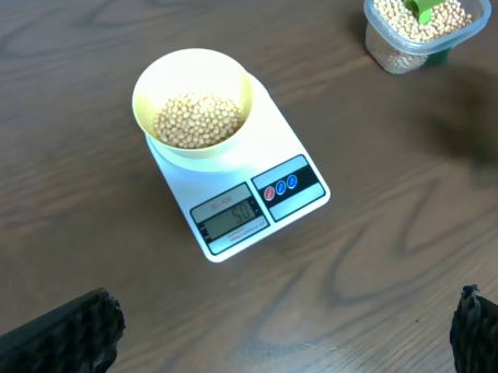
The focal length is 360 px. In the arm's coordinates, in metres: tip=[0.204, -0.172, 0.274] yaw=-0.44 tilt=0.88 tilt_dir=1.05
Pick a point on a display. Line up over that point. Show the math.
Display: pixel (238, 214)
Where the gripper would land: (261, 337)
Error right in the image: about -0.029 m
Error up in the image: about 0.119 m
Image right, in the arm's axes = (cos(yaw), sin(yaw)) = (cos(-0.44), sin(-0.44)) = (0.905, -0.426)
Image up, in the arm's axes = (-sin(yaw), cos(yaw)) = (0.426, 0.905)
Move = error right * image right + error up * image up = -0.029 * (0.905, -0.426) + 0.119 * (0.426, 0.905) = (0.024, 0.120) m
Target = tip + move = (0.204, -0.172) + (0.024, 0.120) = (0.228, -0.052) m
Distance to move = sqrt(0.024^2 + 0.120^2) = 0.122 m
Lined up before the move (within 0.02 m)? 0.122 >= 0.02, so no
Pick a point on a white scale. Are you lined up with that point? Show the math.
White scale: pixel (245, 190)
Where the gripper would land: (261, 337)
Error right in the image: about -0.023 m
Error up in the image: about 0.145 m
Image right, in the arm's axes = (cos(yaw), sin(yaw)) = (cos(-0.44), sin(-0.44)) = (0.905, -0.426)
Image up, in the arm's axes = (-sin(yaw), cos(yaw)) = (0.426, 0.905)
Move = error right * image right + error up * image up = -0.023 * (0.905, -0.426) + 0.145 * (0.426, 0.905) = (0.041, 0.141) m
Target = tip + move = (0.204, -0.172) + (0.041, 0.141) = (0.245, -0.031) m
Distance to move = sqrt(0.041^2 + 0.141^2) = 0.147 m
Lined up (within 0.02 m)? 0.147 >= 0.02, so no
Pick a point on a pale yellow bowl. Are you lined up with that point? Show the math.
Pale yellow bowl: pixel (194, 69)
Where the gripper would land: (261, 337)
Error right in the image: about -0.084 m
Error up in the image: about 0.262 m
Image right, in the arm's axes = (cos(yaw), sin(yaw)) = (cos(-0.44), sin(-0.44)) = (0.905, -0.426)
Image up, in the arm's axes = (-sin(yaw), cos(yaw)) = (0.426, 0.905)
Move = error right * image right + error up * image up = -0.084 * (0.905, -0.426) + 0.262 * (0.426, 0.905) = (0.036, 0.273) m
Target = tip + move = (0.204, -0.172) + (0.036, 0.273) = (0.240, 0.101) m
Distance to move = sqrt(0.036^2 + 0.273^2) = 0.275 m
Lined up (within 0.02 m)? 0.275 >= 0.02, so no
